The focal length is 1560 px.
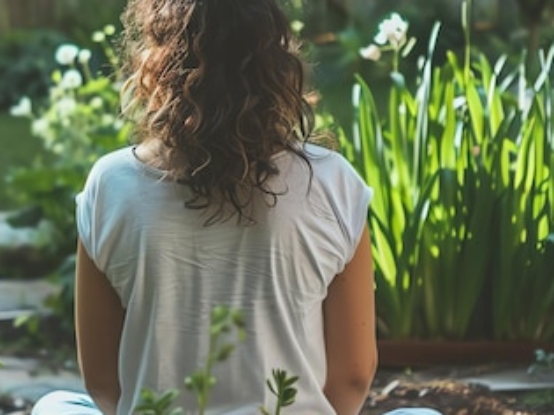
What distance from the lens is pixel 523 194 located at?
4.03 meters

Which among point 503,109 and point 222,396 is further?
point 503,109

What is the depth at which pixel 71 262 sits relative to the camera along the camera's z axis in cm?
472

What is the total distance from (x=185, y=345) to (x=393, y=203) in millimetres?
1902

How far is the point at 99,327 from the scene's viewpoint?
7.86ft

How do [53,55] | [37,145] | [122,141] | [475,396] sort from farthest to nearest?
[53,55]
[37,145]
[122,141]
[475,396]

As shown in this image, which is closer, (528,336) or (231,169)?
(231,169)

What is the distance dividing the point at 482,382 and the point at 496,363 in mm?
261

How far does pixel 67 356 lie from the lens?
15.6ft

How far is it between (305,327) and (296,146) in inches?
10.5

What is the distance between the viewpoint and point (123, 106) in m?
2.48

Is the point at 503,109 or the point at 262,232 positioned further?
the point at 503,109

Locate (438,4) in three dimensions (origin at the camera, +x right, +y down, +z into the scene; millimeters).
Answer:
(1160, -1460, 11281)

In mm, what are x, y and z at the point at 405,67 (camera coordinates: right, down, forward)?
(762, -832, 9332)

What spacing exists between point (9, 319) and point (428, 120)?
183cm

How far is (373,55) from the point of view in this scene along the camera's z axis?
161 inches

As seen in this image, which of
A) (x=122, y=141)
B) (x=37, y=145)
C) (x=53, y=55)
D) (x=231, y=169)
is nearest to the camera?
(x=231, y=169)

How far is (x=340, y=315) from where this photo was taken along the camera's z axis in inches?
94.6

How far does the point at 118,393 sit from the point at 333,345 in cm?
35

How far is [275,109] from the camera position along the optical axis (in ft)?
7.38

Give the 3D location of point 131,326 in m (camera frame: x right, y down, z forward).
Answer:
(-0.21, 0.17, 2.28)

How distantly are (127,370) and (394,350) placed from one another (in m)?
1.91

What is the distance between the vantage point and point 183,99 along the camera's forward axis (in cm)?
224
